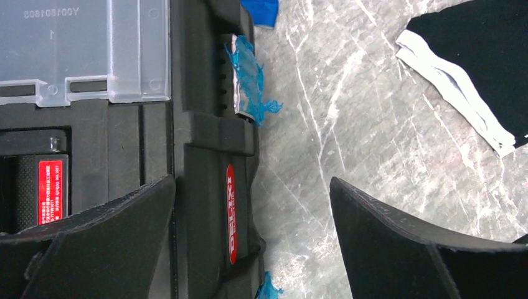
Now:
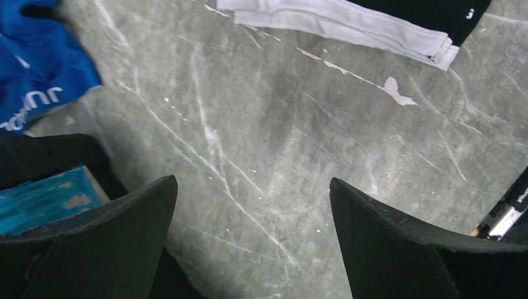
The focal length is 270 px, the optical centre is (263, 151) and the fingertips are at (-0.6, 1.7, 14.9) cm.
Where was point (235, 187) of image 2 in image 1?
[327, 157]
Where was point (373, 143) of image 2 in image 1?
[436, 178]
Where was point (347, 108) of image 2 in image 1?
[432, 147]
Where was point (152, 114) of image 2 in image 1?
[297, 71]
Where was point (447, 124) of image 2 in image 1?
[484, 191]
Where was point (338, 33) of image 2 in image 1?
[455, 100]
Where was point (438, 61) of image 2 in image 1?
[501, 149]
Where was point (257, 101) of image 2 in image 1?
[379, 109]
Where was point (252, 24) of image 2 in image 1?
[407, 62]
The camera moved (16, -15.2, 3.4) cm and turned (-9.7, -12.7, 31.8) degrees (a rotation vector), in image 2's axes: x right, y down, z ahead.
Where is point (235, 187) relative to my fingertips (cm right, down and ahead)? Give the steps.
Match in image 1: (327, 157)
Lens distortion: small
With the camera's turn undone = (327, 157) rotated by (9.7, 12.7, -31.8) degrees = (374, 56)
Disparity in x = 374 - 235 = 139 px
Pixels from centre = 374 - 263 = 111 px
Depth = (focal length × move right - pixels from centre × move ahead) / disparity = (270 × 16 - 111 × 3.4) / 139 = (4320 - 377.4) / 139 = 3942.6 / 139 = 28.4 cm
Right of the camera = (x - centre x) × depth / focal length = (235 - 263) × 28.4 / 270 = -2.9 cm
Down from the camera = (y - centre y) × depth / focal length = (187 - 151) × 28.4 / 270 = 3.8 cm
From the fingertips = (right, down, depth) - fingertips = (-2.9, 3.8, 28.4) - (-0.6, 1.7, 14.9) = (-2.3, 2.1, 13.5) cm
Would the fingertips close on that exact spot? no
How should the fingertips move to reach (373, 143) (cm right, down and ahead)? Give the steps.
Match in image 1: (436, 178)
Lens distortion: small
With the camera's turn undone = (436, 178) rotated by (9.7, 12.7, -31.8) degrees = (512, -1)
Disparity in y = -1 - 143 = -144 px
Pixels from centre = -1 - 151 = -152 px
Depth = (focal length × move down - pixels from centre × move ahead) / disparity = (270 × (-15.2) - (-152) × 3.4) / (-144) = (-4104 - (-516.8)) / (-144) = -3587.2 / (-144) = 24.9 cm
Right of the camera ≈ 10.3 cm
Down from the camera ≈ -0.7 cm
From the fingertips = (right, down, depth) - fingertips = (10.3, -0.7, 24.9) - (-0.6, 1.7, 14.9) = (10.9, -2.4, 10.0) cm
Would the fingertips close on that exact spot? no
